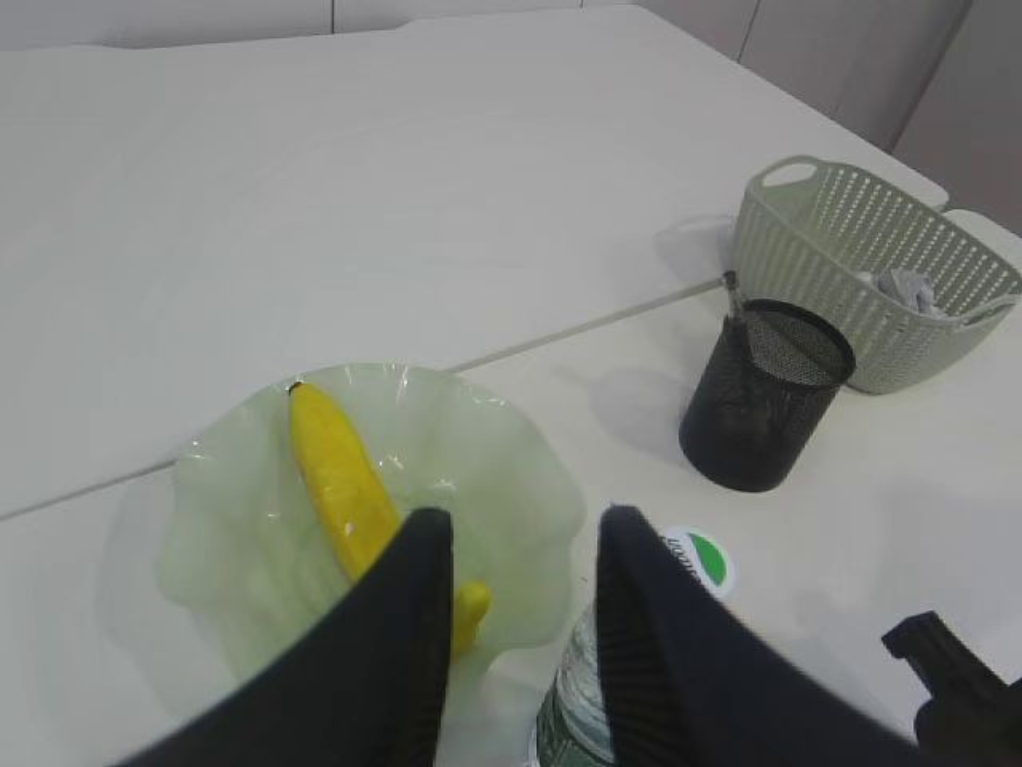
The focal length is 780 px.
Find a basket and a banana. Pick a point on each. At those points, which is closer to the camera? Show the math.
Basket: at (832, 224), depth ≈ 74.7 cm
Banana: at (353, 504), depth ≈ 43.1 cm
Compare the depths: 43.1 < 74.7
Closer: banana
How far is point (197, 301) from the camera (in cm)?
59.2
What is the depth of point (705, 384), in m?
0.522
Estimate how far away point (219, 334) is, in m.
0.570
